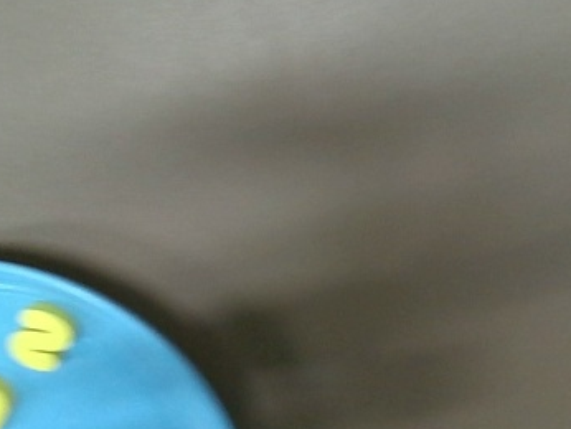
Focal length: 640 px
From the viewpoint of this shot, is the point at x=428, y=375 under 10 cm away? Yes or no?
No
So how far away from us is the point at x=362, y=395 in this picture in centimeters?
25
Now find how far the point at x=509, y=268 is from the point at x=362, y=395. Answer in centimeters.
8
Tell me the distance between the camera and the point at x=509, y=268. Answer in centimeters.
23
